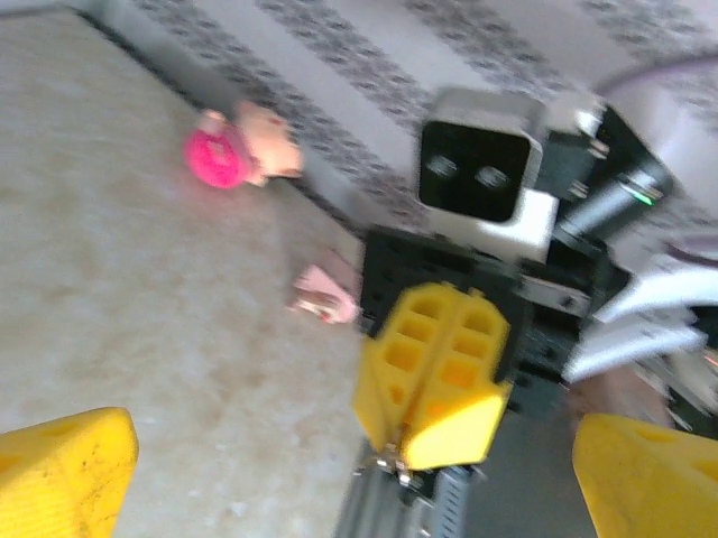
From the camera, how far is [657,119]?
59.1cm

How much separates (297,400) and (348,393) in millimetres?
74

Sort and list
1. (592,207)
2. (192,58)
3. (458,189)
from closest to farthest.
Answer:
(458,189), (592,207), (192,58)

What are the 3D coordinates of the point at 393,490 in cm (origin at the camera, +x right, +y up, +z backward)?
(4.8, -25.1, -50.5)

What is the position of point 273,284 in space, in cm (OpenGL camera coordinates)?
(-10.4, -1.5, -58.8)

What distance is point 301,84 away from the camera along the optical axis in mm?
713

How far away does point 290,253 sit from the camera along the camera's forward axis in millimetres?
641

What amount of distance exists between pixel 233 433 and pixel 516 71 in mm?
586

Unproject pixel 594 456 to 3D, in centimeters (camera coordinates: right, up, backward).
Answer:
(4.9, -3.7, -8.8)

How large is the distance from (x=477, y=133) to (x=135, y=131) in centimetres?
58.8

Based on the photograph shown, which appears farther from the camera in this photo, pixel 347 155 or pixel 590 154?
pixel 347 155

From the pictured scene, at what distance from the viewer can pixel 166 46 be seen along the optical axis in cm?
74.7

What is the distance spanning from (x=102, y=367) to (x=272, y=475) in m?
0.19

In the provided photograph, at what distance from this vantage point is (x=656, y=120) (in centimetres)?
59.2

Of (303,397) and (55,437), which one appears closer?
(55,437)

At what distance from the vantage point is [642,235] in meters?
0.34

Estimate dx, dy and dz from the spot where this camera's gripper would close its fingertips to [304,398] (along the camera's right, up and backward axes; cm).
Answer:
(-5.5, -11.2, -41.8)

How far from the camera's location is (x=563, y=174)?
15.7 centimetres

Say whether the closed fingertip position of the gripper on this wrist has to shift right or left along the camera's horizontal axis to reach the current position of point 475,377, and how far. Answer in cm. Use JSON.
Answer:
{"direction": "right", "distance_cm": 4.0}

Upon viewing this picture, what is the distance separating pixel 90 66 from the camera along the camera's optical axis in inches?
24.83

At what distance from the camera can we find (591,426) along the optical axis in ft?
0.29

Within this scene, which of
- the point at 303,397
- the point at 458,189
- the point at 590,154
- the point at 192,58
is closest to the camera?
the point at 590,154

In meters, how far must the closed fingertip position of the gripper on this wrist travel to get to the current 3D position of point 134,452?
0.05

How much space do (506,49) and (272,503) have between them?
2.053 ft

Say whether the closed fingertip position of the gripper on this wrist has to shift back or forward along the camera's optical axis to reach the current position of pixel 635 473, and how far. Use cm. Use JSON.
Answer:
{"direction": "back", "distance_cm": 1.8}

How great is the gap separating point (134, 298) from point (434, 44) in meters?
0.52
